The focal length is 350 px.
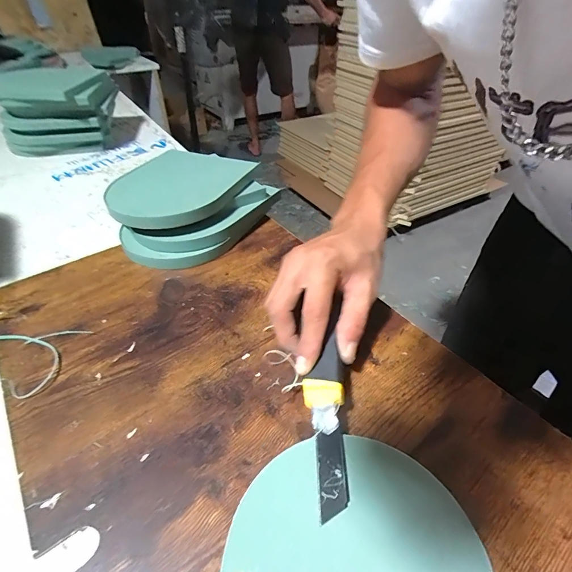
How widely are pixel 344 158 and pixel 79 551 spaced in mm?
1977

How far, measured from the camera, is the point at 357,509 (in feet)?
0.673

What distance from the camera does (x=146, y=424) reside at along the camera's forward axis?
0.851ft

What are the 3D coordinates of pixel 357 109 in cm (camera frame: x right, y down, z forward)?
(37.1, -92.0, 180.2)

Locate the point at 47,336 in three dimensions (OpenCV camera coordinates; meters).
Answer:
(-0.219, 0.046, 0.318)

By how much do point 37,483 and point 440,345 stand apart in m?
0.324

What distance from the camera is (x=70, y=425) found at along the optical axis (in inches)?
10.11

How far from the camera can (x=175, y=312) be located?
1.116 ft

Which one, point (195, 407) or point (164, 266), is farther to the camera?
point (164, 266)

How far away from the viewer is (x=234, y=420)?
262 millimetres

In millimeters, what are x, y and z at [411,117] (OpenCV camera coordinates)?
(138, -186, 381)

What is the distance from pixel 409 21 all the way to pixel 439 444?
1.087 feet

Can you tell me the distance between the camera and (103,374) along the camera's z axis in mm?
290

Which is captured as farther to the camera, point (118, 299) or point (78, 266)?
point (78, 266)

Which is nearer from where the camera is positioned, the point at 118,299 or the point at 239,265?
the point at 118,299

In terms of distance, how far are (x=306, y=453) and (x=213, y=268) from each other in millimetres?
228

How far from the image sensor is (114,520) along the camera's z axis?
0.214 meters

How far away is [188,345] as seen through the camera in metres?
0.311

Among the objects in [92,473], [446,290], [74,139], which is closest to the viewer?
[92,473]

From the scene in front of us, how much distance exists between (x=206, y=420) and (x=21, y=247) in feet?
1.120

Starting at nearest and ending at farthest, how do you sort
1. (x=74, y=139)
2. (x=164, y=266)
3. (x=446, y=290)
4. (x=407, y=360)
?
1. (x=407, y=360)
2. (x=164, y=266)
3. (x=74, y=139)
4. (x=446, y=290)

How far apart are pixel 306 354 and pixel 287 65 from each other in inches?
103.55

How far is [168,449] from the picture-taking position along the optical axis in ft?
0.807
